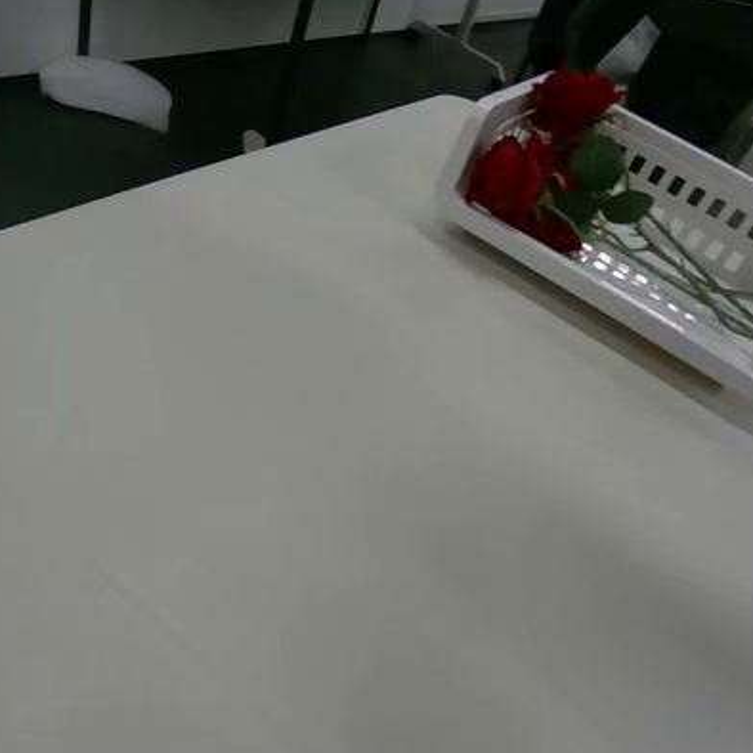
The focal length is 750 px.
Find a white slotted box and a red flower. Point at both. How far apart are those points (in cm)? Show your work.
White slotted box: pixel (744, 234), depth ≈ 82.2 cm
Red flower: pixel (562, 106), depth ≈ 70.1 cm
Difference across the image ≈ 25.1 cm
Depth difference = 82.2 - 70.1 = 12.1 cm
Straight-line distance = √(difference across the image² + depth difference²) = √(25.1² + 12.1²) = 27.9 cm
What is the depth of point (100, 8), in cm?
226.2
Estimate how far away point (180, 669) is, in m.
0.351
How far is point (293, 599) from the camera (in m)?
0.397
